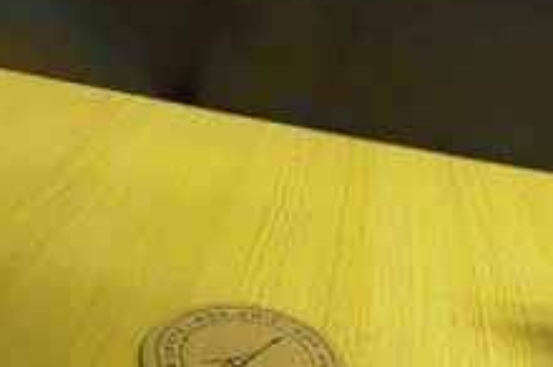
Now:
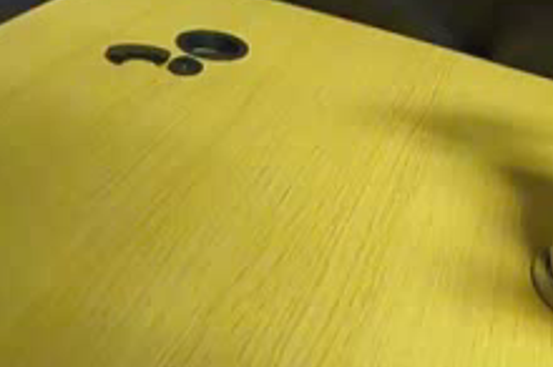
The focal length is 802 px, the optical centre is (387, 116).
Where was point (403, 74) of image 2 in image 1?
[87, 127]
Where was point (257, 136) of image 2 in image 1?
out of view
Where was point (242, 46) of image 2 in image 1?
out of view
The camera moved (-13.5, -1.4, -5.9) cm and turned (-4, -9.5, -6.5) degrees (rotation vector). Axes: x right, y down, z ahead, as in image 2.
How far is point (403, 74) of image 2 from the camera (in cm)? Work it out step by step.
In image 1: (87, 127)
Lens distortion: too large to triangulate
Estimated depth ≈ 62.7 cm
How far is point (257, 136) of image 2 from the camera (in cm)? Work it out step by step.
In image 1: out of view, so can't triangulate
Estimated depth ≈ 48.1 cm
